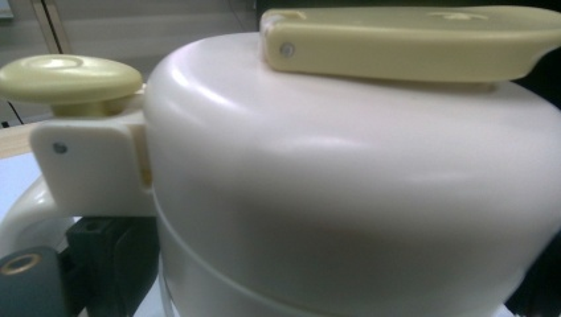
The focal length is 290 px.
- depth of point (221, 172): 5 centimetres
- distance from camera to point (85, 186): 6 centimetres
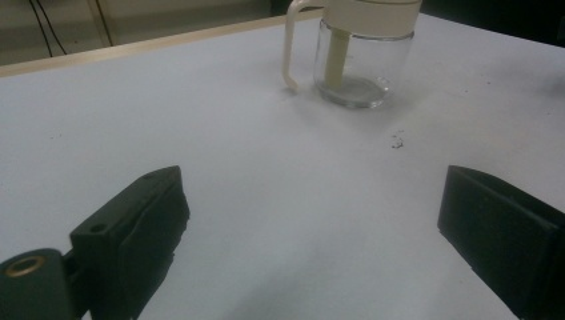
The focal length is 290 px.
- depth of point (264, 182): 20 centimetres
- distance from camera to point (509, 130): 27 centimetres
